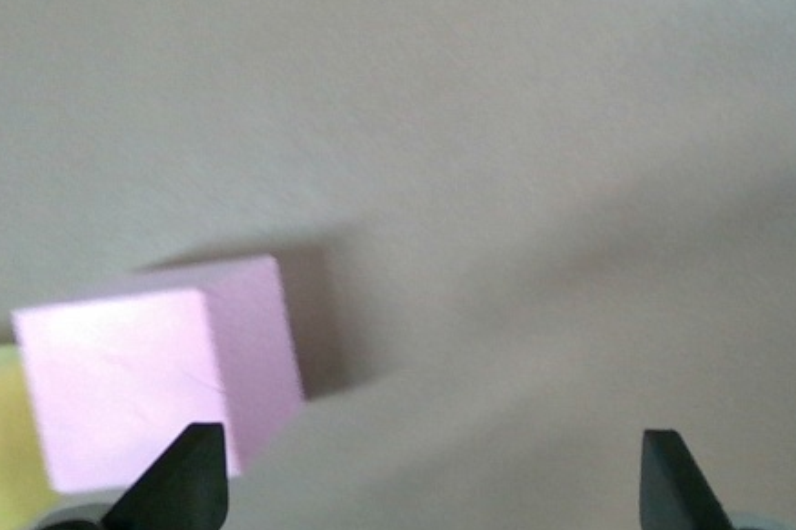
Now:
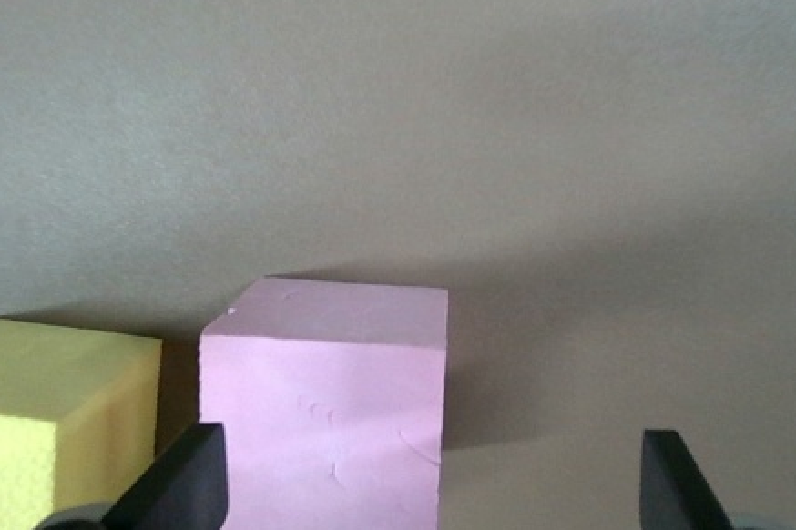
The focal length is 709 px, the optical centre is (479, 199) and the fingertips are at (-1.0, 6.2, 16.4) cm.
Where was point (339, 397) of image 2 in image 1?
[130, 346]
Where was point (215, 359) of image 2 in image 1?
[31, 331]
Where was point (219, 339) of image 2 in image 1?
[31, 313]
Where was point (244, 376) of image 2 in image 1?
[54, 341]
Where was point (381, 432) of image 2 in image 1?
[167, 369]
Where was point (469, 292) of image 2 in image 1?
[298, 256]
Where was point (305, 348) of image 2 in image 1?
[97, 310]
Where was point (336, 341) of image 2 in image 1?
[117, 299]
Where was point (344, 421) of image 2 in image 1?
[137, 365]
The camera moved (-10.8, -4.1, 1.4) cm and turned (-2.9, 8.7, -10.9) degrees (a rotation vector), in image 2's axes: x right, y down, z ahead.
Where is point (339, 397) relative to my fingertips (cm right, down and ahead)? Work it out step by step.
Same point in image 1: (130, 346)
Lens distortion: small
With the camera's turn undone = (130, 346) rotated by (2.9, -8.7, 10.9) degrees = (-33, 236)
Disparity in x = -33 - 339 = -372 px
Pixels from centre = -33 - 479 = -512 px
Depth = (focal length * move right - pixels from centre * move ahead) / disparity = (709 * (-10.8) - (-512) * 1.4) / (-372) = (-7657.2 - (-716.8)) / (-372) = -6940.4 / (-372) = 18.7 cm
Right of the camera = (x - centre x) * depth / focal length = (339 - 479) * 18.7 / 709 = -3.7 cm
Down from the camera = (y - centre y) * depth / focal length = (397 - 199) * 18.7 / 709 = 5.2 cm
From the fingertips = (right, down, depth) - fingertips = (-3.7, 5.2, 18.7) - (-1.0, 6.2, 16.4) = (-2.7, -1.0, 2.3) cm
Between the fingers? no
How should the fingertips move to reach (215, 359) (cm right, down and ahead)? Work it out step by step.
Same point in image 1: (31, 331)
Lens distortion: small
With the camera's turn undone = (31, 331) rotated by (2.9, -8.7, 10.9) degrees = (-150, 200)
Disparity in x = -150 - 215 = -365 px
Pixels from centre = -150 - 479 = -629 px
Depth = (focal length * move right - pixels from centre * move ahead) / disparity = (709 * (-10.8) - (-629) * 1.4) / (-365) = (-7657.2 - (-880.6)) / (-365) = -6776.6 / (-365) = 18.6 cm
Right of the camera = (x - centre x) * depth / focal length = (215 - 479) * 18.6 / 709 = -6.9 cm
Down from the camera = (y - centre y) * depth / focal length = (359 - 199) * 18.6 / 709 = 4.2 cm
From the fingertips = (right, down, depth) - fingertips = (-6.9, 4.2, 18.6) - (-1.0, 6.2, 16.4) = (-5.9, -2.0, 2.2) cm
Between the fingers? no
